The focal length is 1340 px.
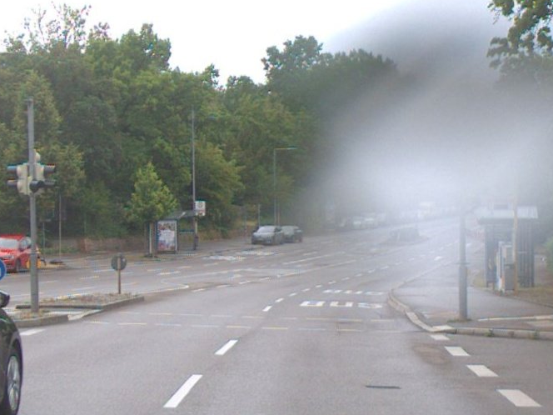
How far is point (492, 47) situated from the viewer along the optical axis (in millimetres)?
39019

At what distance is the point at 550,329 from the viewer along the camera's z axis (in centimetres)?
2189

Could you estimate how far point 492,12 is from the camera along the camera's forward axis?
37964 mm

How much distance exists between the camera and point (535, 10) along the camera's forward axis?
3873 cm

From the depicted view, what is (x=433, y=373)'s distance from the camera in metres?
16.0
